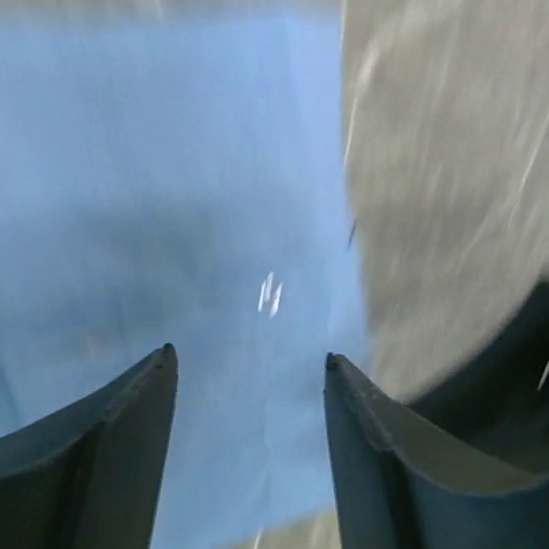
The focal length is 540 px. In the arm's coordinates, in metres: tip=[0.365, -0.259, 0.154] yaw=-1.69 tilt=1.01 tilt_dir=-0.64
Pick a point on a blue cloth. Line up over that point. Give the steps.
Blue cloth: at (140, 196)
Going straight down, the gripper lands at: (94, 324)
Error right in the image ≈ 0.023 m
Error up in the image ≈ 0.060 m
Image right, in the arm's axes = (cos(yaw), sin(yaw)) = (cos(-1.69), sin(-1.69)) = (-0.119, -0.993)
Image up, in the arm's axes = (-sin(yaw), cos(yaw)) = (0.993, -0.119)
Move = error right × image right + error up × image up = 0.023 × (-0.119, -0.993) + 0.060 × (0.993, -0.119) = (0.057, -0.030) m
Target = tip + move = (0.365, -0.259) + (0.057, -0.030) = (0.422, -0.289) m
Distance to move = √(0.057² + (-0.030)²) = 0.064 m
Lined up to begin with (within 0.02 m)? 0.064 ≥ 0.02, so no
